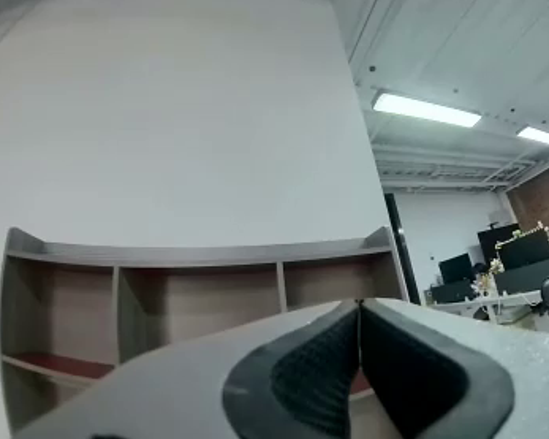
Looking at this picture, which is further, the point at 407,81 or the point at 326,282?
the point at 407,81

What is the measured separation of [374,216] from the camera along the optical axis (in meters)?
0.67

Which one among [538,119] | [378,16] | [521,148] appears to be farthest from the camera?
[521,148]

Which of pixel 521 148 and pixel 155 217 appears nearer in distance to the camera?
pixel 155 217

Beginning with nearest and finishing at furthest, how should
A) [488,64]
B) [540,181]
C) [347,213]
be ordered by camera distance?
[347,213] → [488,64] → [540,181]

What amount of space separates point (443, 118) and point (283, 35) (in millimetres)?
1662

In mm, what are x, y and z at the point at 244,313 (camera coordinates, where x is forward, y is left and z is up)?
(568, 75, -215)

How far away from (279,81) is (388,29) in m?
1.33

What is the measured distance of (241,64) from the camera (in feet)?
2.74

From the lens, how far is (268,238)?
0.63 m

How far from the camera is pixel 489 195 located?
3948 mm

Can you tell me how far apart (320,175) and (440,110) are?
1707mm

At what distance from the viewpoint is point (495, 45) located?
3.834 feet

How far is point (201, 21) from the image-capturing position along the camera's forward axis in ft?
3.03

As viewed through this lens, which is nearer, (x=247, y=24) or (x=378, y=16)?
(x=247, y=24)

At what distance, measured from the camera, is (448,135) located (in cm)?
251.2

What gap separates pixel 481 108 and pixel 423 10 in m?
1.73

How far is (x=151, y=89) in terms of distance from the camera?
2.484 ft

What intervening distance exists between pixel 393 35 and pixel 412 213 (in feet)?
10.41

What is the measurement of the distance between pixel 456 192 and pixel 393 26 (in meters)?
4.06

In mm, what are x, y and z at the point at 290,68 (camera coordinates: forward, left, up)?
(859, -33, 600)

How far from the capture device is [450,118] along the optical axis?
1639 millimetres

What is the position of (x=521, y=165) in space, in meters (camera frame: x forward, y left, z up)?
(3.053, -4.898, 0.950)
